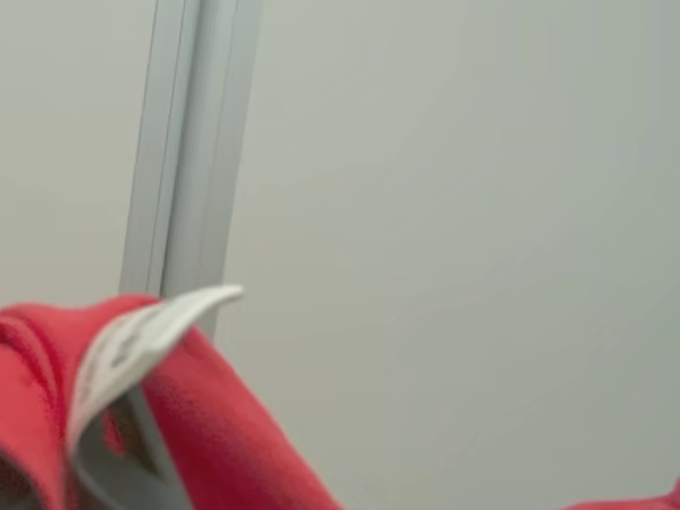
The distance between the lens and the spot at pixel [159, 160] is 47.9 centimetres.
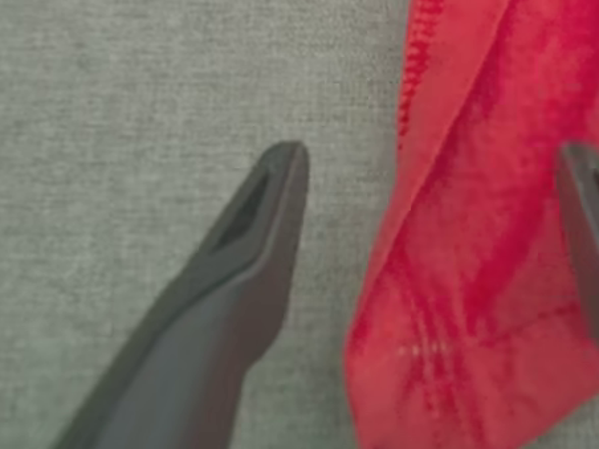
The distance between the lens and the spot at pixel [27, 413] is 12.2 centimetres.
